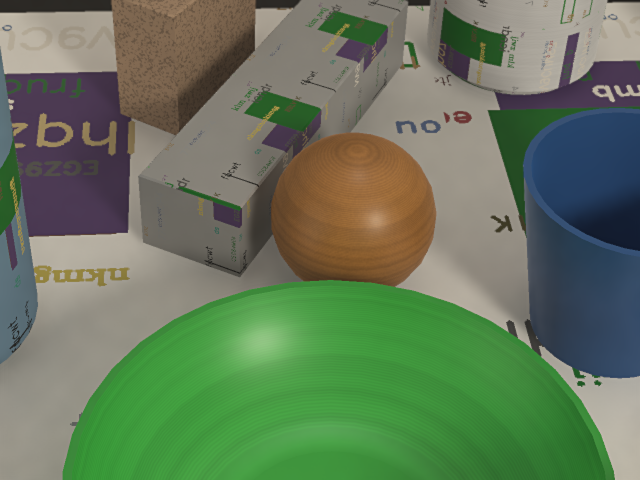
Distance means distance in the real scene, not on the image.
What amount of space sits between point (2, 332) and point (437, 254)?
7.33 inches

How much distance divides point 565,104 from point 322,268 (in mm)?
201

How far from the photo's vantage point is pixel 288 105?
579 millimetres

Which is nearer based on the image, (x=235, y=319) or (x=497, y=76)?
(x=235, y=319)

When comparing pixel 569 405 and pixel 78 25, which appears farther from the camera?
pixel 78 25

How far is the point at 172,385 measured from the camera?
1.552ft

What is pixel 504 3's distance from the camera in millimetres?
618

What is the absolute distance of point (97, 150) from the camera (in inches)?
24.12

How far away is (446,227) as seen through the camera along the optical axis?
581 mm

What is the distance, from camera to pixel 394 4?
2.112 feet

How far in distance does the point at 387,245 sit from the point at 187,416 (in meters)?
0.10

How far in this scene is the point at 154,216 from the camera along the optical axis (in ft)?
1.81

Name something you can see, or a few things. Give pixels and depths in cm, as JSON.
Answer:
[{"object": "box", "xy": [267, 127], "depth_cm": 56.7}]

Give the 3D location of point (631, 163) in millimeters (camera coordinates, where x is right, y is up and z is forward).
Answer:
(125, 31, 532)

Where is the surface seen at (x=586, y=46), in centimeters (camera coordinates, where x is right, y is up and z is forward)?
(13.0, 9.5, 64.7)

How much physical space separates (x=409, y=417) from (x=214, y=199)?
0.391 ft

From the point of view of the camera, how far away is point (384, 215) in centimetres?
50.3

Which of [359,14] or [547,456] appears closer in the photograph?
[547,456]
